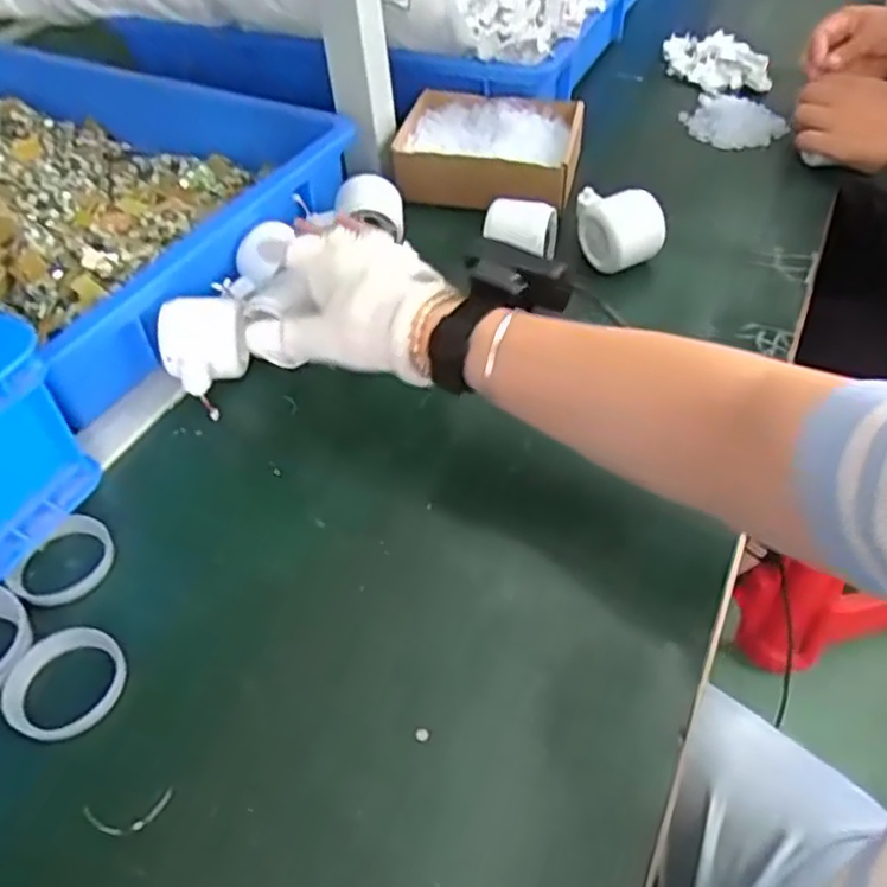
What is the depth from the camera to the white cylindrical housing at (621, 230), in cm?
63.6
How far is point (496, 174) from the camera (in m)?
0.699
